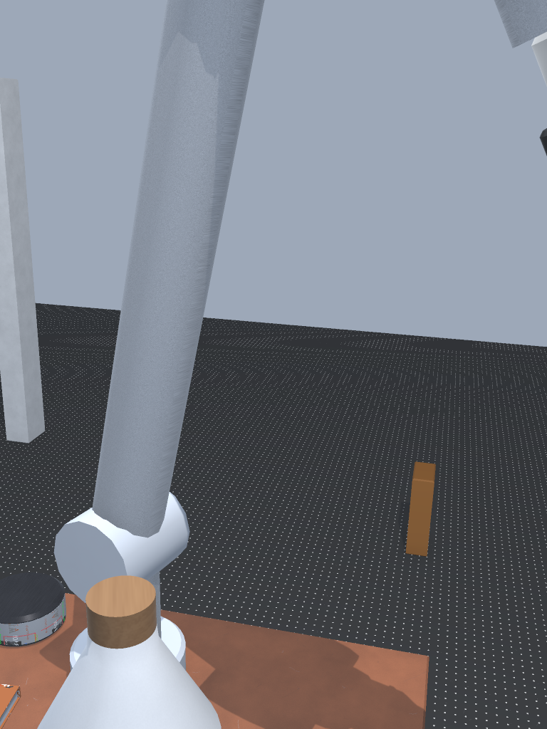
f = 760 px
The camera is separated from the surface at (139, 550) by 63.8 cm.
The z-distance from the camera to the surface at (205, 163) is 51.5 cm.
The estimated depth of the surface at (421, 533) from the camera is 244.5 cm.
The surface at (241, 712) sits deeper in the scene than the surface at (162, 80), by 18.1 cm.
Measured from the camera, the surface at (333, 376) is 413.7 cm away.
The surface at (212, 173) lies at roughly 52.1 cm from the camera.
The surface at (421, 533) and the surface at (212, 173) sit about 210.4 cm from each other.
